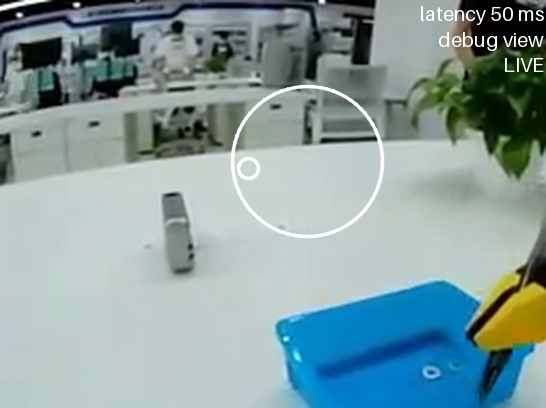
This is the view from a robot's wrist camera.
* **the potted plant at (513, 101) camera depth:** 624 millimetres
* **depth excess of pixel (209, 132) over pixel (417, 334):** 4253 millimetres
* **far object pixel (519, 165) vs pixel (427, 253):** Pixel (519, 165)
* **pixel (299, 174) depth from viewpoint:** 947 millimetres
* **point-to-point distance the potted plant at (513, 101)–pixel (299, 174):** 471 millimetres
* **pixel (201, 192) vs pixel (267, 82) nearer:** Pixel (201, 192)
